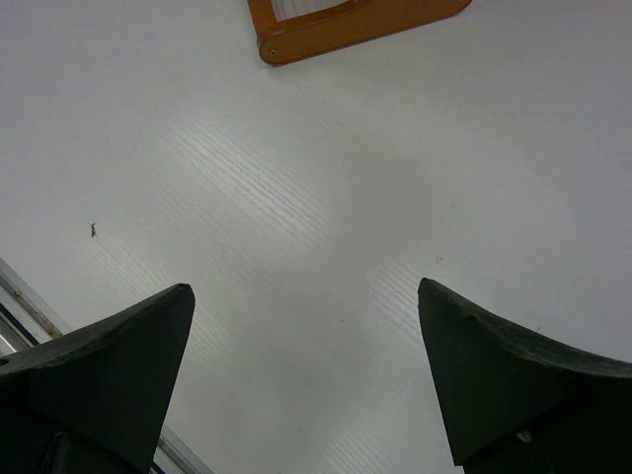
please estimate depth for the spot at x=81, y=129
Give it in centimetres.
35cm
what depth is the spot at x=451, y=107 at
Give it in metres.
0.33m
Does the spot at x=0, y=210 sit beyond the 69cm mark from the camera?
no
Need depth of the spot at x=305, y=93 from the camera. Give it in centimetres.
34cm
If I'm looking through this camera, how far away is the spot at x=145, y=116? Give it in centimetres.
35cm
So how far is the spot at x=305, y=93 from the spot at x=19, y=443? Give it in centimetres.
33cm
